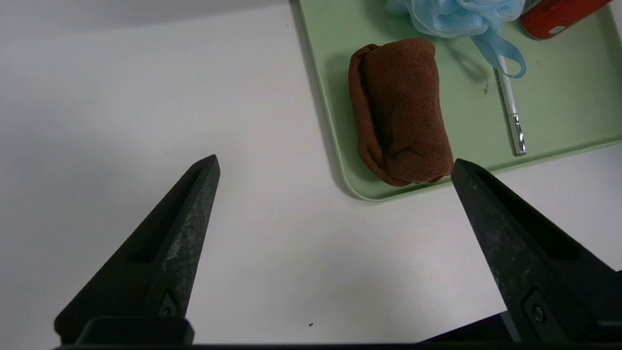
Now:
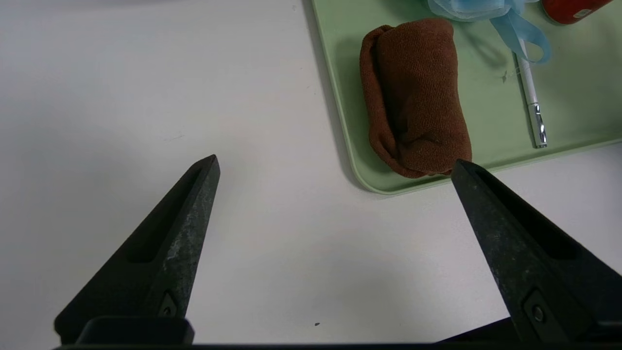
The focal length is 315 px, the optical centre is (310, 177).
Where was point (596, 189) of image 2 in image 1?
[572, 195]
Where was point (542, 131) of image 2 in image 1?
[521, 140]
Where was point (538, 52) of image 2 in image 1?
[516, 67]
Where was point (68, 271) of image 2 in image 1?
[75, 278]
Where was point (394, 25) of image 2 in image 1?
[380, 44]
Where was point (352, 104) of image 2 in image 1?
[342, 117]
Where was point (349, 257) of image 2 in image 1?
[340, 261]
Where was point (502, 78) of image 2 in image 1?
[484, 91]
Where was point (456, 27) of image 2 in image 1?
[438, 44]
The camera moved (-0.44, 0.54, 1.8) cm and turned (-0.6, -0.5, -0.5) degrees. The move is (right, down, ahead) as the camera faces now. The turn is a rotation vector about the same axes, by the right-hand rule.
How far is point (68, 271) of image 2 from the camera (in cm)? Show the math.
Same point in image 1: (75, 278)
Lens distortion: small
Corrected for the turn = (75, 278) rotated by (0.6, 0.5, 0.5) degrees = (79, 272)
Parallax in x = 79 - 68 = 11 px
Pixels from centre = 79 - 310 = -231 px
Depth = (focal length * move right - pixels from centre * move ahead) / parallax = (315 * (-0.44) - (-231) * 1.8) / 11 = (-138.6 - (-415.8)) / 11 = 277.2 / 11 = 25.2 cm
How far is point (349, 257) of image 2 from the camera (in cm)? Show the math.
Same point in image 1: (340, 261)
Lens distortion: small
Corrected for the turn = (340, 261) rotated by (0.6, 0.5, 0.5) degrees = (342, 258)
Parallax in x = 342 - 349 = -7 px, too small to triangulate
Depth by eye ≈ 28.5 cm
